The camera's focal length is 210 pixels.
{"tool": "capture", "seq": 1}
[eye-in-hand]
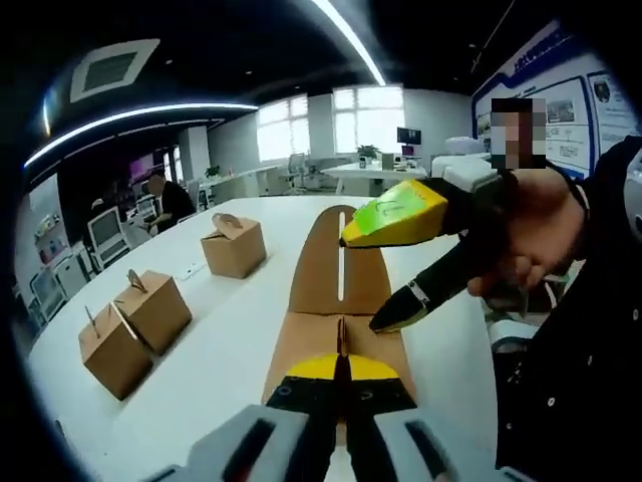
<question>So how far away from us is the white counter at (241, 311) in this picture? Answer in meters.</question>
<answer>0.30 m</answer>
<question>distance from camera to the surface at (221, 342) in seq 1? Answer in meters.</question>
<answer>0.25 m</answer>
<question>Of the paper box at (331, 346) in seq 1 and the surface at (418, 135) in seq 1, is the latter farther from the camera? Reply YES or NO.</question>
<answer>YES</answer>
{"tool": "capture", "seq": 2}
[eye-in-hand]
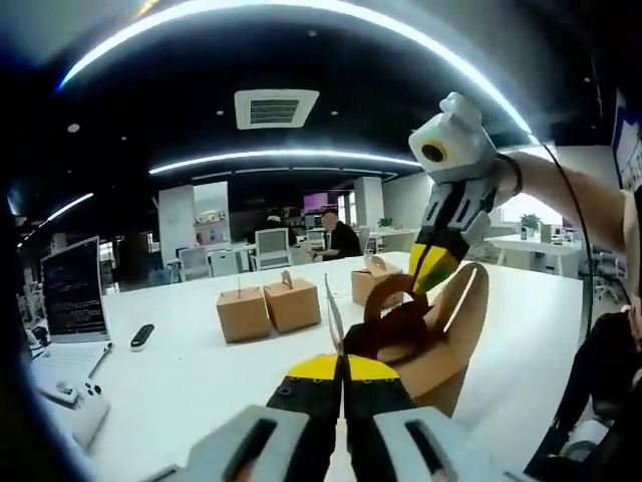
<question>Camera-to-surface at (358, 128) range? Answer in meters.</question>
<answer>2.95 m</answer>
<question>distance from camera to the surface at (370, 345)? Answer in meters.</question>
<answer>0.17 m</answer>
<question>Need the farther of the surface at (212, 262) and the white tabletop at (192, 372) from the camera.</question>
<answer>The surface at (212, 262)</answer>
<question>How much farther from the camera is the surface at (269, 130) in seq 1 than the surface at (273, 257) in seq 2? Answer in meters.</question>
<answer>1.84 m</answer>
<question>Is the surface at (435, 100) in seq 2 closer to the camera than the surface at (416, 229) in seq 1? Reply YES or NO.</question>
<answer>NO</answer>
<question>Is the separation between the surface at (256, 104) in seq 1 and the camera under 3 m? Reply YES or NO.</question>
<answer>NO</answer>
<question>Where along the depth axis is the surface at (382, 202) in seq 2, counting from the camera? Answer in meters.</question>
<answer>6.20 m</answer>
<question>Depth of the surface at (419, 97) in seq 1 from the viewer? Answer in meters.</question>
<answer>3.31 m</answer>
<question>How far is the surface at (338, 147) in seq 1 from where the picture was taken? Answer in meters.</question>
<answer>4.41 m</answer>
